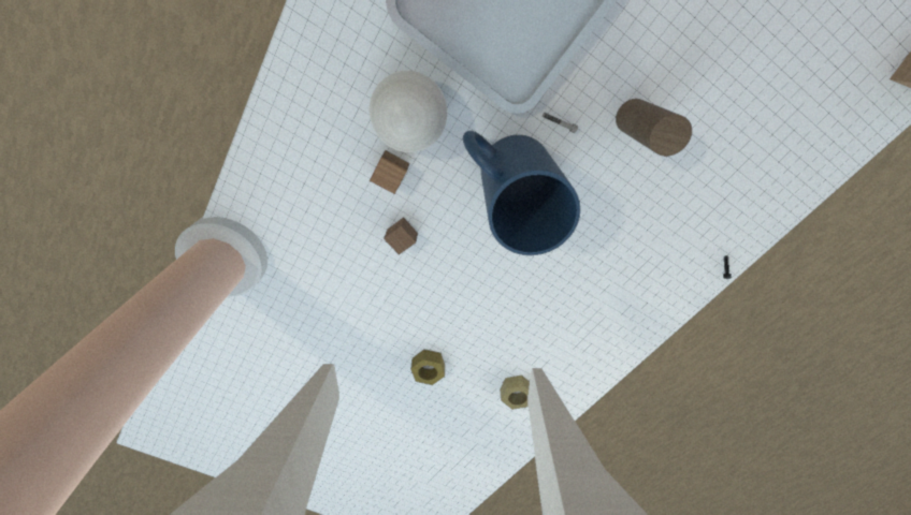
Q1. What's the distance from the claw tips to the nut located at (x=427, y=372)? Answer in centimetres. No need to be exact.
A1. 42 centimeters

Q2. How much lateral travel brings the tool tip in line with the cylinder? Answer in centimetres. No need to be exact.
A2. 15 centimeters right

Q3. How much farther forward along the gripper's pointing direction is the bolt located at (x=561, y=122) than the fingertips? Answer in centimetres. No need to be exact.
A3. 31 centimeters

